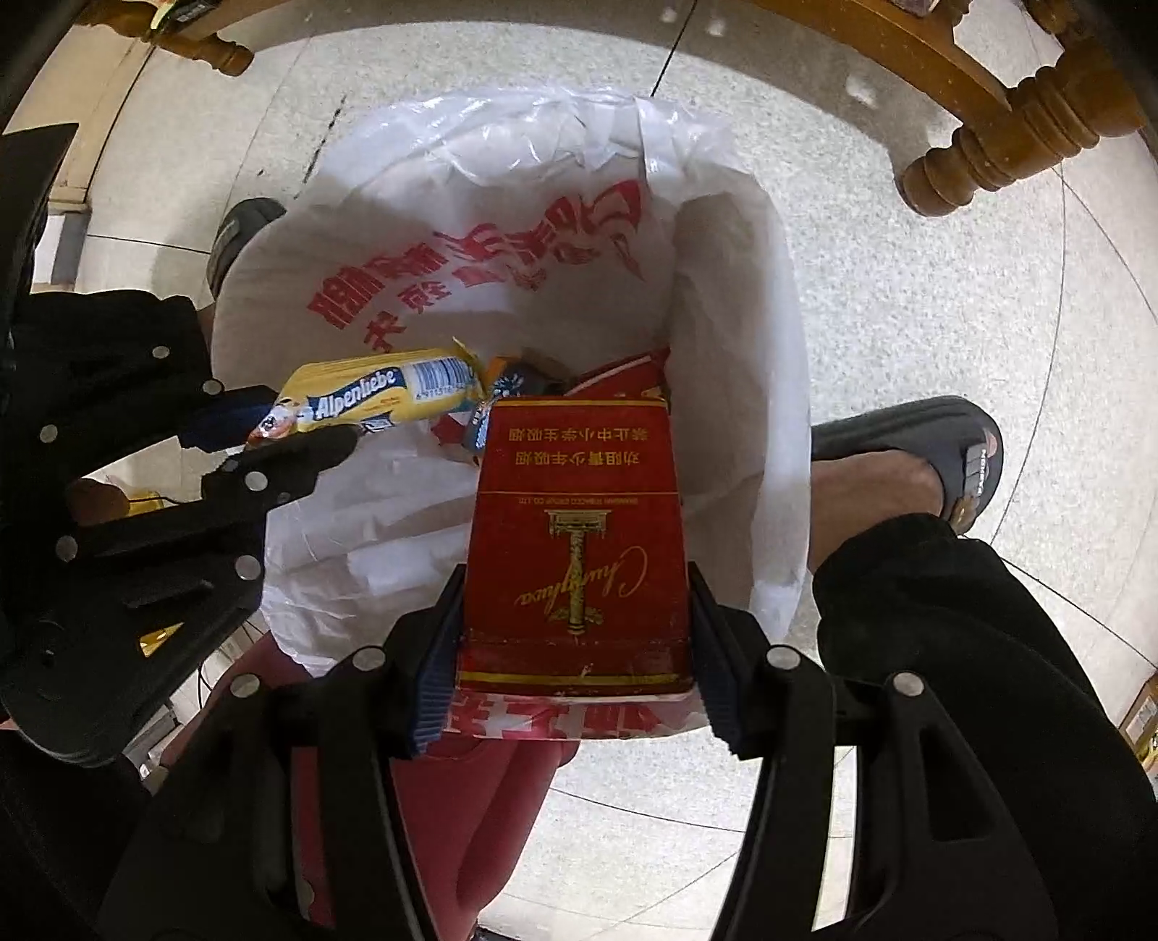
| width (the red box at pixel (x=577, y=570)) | 5.3 cm |
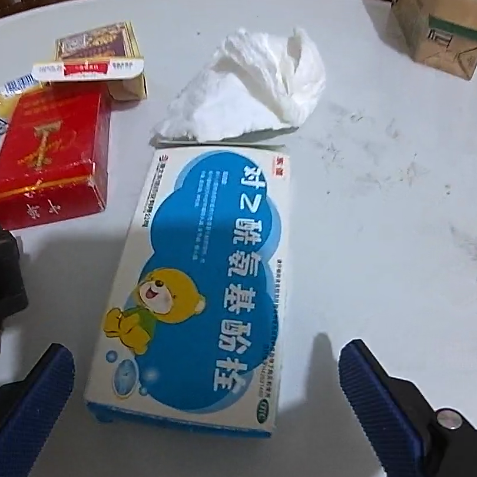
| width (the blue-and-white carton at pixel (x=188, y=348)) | 5.9 cm |
